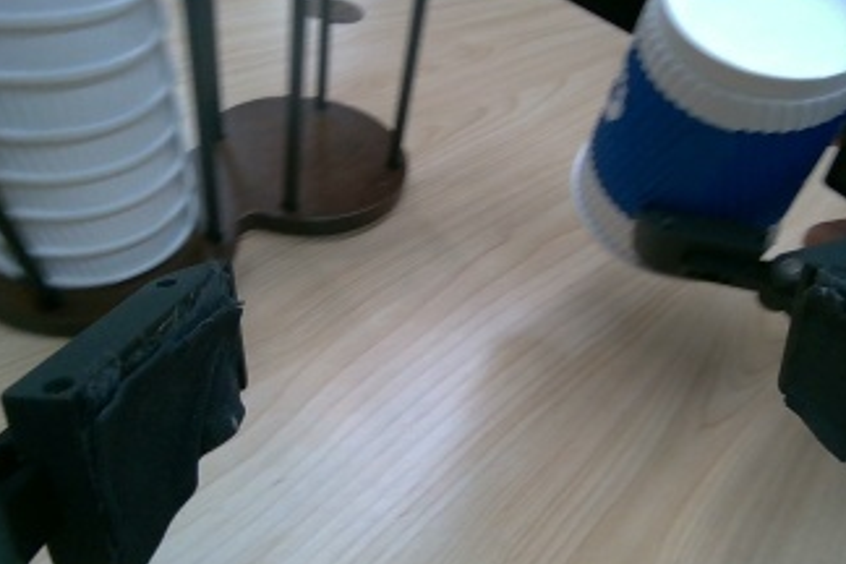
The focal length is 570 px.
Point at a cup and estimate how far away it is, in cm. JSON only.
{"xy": [737, 105], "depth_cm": 15.3}
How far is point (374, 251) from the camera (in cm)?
27.3
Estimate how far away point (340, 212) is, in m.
0.270
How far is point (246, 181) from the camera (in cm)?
27.0
